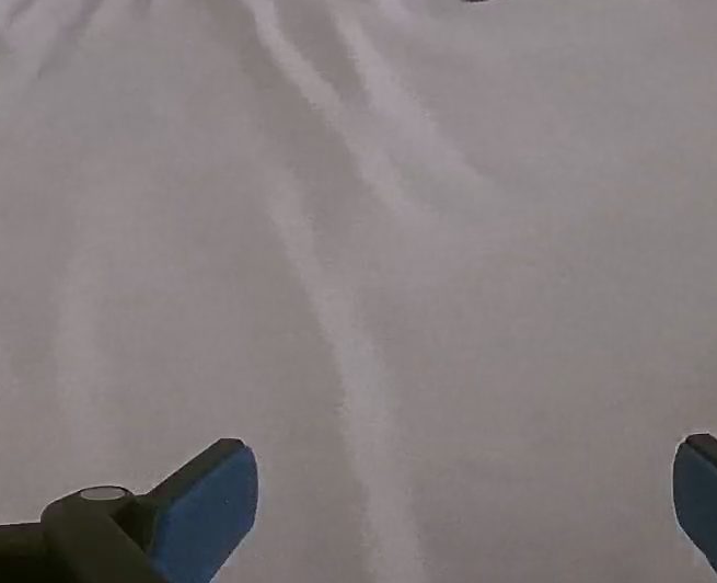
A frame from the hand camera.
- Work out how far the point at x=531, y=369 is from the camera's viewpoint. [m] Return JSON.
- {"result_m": 0.205}
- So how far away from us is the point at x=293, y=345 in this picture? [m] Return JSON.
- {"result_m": 0.227}
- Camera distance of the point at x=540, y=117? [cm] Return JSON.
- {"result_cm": 26.8}
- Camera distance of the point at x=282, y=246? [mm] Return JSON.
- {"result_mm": 254}
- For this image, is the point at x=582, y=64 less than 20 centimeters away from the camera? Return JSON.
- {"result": false}
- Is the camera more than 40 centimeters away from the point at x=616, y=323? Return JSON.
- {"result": false}
